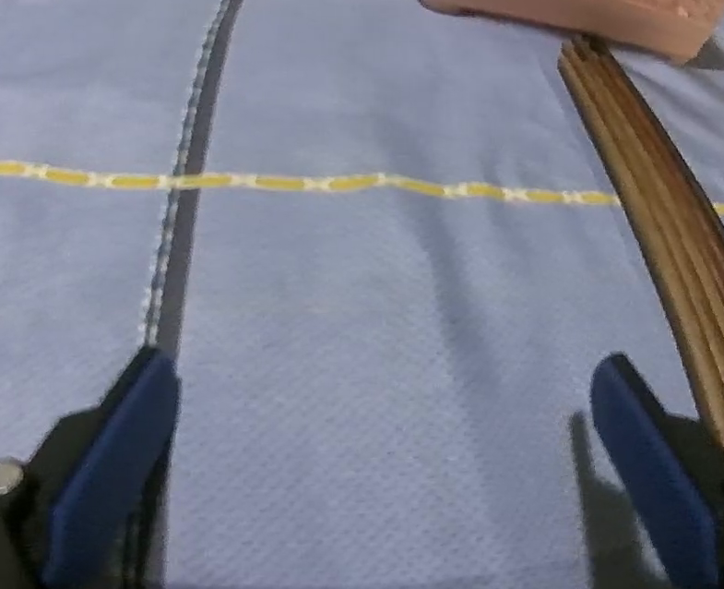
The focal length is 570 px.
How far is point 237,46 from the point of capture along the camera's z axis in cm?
18.3

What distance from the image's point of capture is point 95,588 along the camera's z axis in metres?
0.092

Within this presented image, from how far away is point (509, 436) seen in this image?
12.4cm

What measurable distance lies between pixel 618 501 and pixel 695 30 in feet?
0.752

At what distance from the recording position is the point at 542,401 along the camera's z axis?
0.131m

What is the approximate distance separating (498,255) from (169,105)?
10.8 centimetres

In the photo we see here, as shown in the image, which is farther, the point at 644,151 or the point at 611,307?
the point at 644,151

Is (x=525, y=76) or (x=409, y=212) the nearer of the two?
(x=409, y=212)

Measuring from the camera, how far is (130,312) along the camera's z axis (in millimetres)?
125

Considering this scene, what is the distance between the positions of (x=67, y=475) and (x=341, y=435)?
0.060 meters

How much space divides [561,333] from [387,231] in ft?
0.174

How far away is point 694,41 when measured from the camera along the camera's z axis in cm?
22.7

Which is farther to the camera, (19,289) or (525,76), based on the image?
(525,76)

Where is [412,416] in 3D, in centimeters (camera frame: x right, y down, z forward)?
(1.1, 2.7, 12.3)

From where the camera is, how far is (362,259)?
14.4 cm

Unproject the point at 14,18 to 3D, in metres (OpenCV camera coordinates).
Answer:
(-0.140, -0.103, 0.175)

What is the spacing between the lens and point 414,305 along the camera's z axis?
0.139 m

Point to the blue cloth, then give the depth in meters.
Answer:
[279,78], 0.177 meters
